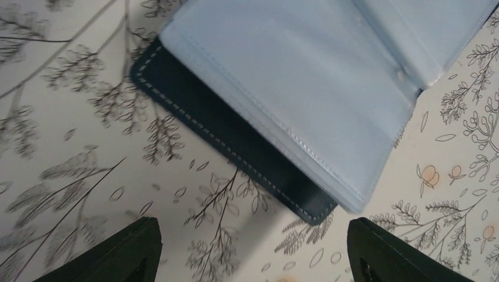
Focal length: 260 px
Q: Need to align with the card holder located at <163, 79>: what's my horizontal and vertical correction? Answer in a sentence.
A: To center the card holder located at <163, 79> on the tool axis, the gripper moves 0.033 metres left and 0.053 metres up.
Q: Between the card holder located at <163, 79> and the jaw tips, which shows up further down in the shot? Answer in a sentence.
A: In the shot, the jaw tips appear further down.
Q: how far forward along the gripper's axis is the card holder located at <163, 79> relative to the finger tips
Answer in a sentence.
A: In the gripper's forward direction, the gap from the tips to the card holder located at <163, 79> measures 0.019 metres.
